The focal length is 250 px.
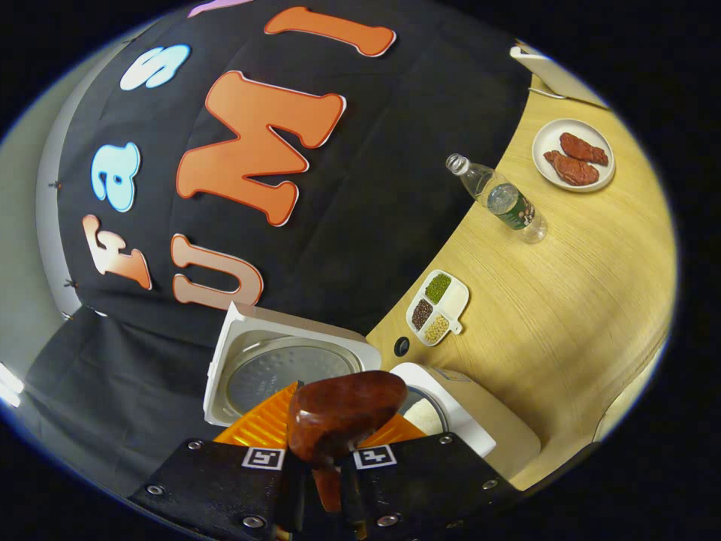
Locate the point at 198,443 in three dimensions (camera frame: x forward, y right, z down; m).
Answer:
(0.051, -0.056, 0.075)

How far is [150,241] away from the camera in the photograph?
0.48m

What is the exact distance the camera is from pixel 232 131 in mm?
372

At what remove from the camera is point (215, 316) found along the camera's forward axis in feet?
2.34

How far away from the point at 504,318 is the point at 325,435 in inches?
16.35

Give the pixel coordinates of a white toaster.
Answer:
(553, 79)

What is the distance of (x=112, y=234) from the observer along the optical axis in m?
0.43

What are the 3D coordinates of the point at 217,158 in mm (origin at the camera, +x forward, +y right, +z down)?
(400, -294, -283)

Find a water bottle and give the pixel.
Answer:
(497, 199)

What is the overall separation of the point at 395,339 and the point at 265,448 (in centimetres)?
63.2

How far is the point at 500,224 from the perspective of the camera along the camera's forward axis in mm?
452

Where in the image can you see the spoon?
(343, 413)

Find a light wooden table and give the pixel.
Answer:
[568, 300]

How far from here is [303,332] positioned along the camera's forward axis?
0.798 feet

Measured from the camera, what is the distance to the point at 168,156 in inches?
14.28

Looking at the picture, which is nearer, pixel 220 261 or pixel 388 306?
pixel 220 261

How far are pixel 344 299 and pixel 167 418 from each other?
3.035 ft

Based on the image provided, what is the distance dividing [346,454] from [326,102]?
22.07 inches

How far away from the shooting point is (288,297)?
68.3 centimetres

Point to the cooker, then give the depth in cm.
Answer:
(471,428), 16.3 cm

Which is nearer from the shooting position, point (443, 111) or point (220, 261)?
point (443, 111)
